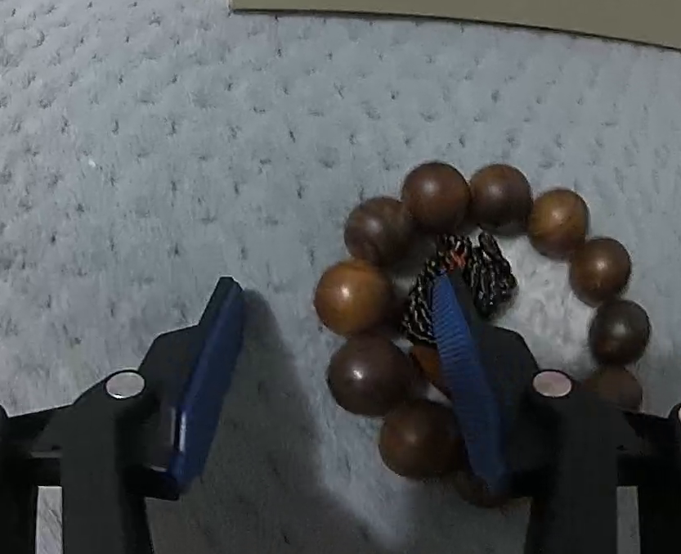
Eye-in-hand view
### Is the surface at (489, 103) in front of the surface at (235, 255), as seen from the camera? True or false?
False.

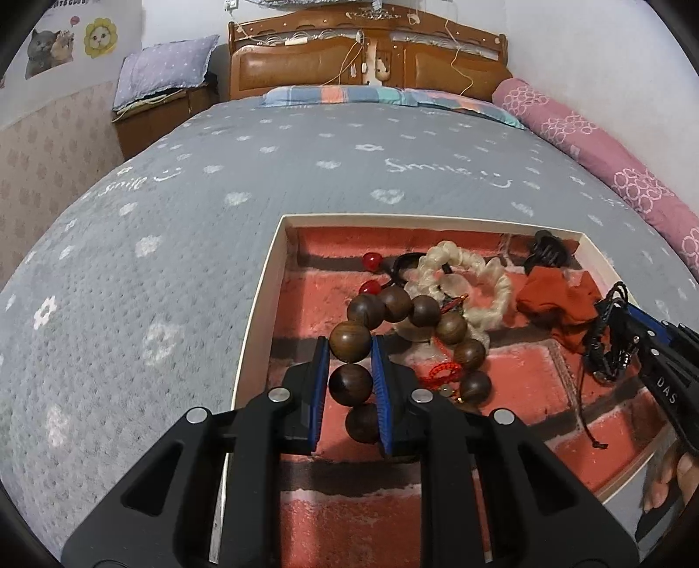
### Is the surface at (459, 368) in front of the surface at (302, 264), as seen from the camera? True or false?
True.

